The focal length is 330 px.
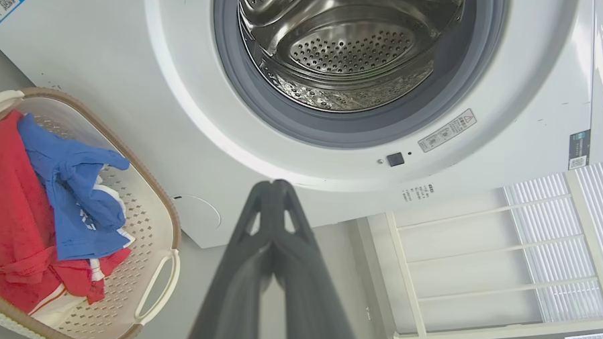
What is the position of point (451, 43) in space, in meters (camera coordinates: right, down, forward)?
(0.187, -0.157, 0.417)

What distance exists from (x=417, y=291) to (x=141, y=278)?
1836 mm

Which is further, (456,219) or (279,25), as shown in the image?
(456,219)

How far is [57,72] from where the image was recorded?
454 millimetres

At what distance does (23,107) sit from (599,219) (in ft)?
7.075

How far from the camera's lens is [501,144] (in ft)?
1.504

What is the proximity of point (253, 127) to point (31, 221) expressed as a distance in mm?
299

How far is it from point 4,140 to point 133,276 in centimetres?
24.9

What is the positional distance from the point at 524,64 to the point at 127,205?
1.923ft

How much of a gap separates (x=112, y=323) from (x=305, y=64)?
68.2cm

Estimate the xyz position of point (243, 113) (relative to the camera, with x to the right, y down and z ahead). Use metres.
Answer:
(-0.088, -0.083, 0.489)

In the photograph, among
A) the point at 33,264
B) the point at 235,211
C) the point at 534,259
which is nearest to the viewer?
the point at 33,264

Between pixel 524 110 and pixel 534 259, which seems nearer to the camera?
pixel 524 110

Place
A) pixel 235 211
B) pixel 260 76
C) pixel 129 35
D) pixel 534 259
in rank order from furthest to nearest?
pixel 534 259, pixel 235 211, pixel 260 76, pixel 129 35

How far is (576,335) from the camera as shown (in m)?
1.577

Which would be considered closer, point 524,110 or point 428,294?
point 524,110

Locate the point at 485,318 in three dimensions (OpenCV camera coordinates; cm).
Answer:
(98.7, 80.3, 179.3)

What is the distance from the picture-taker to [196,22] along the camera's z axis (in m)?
0.409

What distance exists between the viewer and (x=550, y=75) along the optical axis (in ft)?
1.284

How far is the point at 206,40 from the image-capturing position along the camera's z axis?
0.423 meters

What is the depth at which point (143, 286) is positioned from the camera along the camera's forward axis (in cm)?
45.4

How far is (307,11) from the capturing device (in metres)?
0.748

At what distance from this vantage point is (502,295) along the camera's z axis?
1.772 metres
